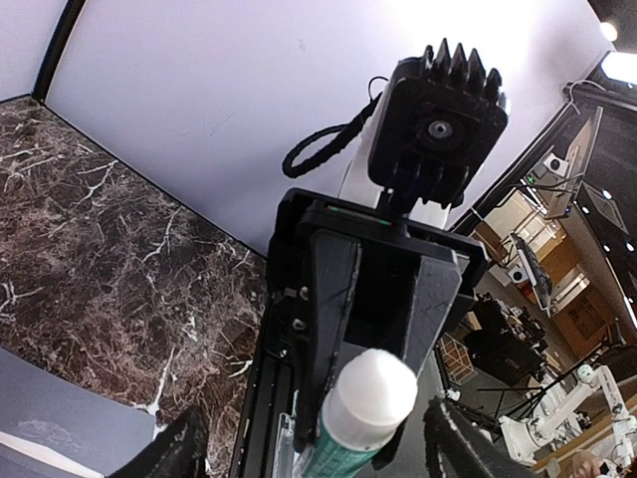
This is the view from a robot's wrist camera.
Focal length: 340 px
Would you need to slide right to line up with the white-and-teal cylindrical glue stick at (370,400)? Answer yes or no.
yes
